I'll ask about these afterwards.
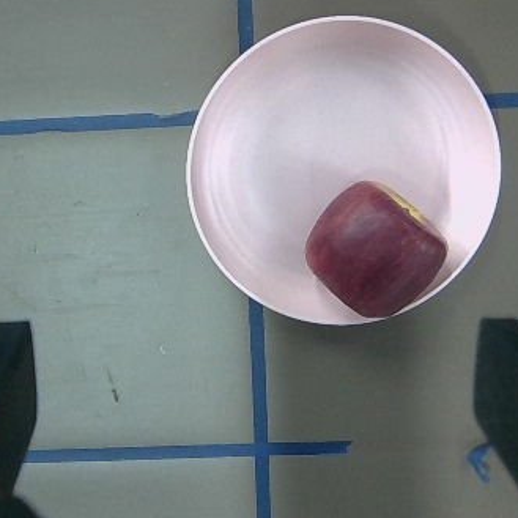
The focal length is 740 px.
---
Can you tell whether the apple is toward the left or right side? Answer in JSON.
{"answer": "right"}
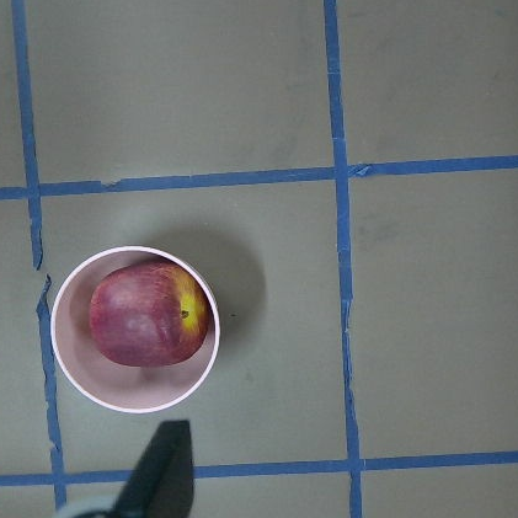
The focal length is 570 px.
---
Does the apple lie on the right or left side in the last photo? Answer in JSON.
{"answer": "left"}
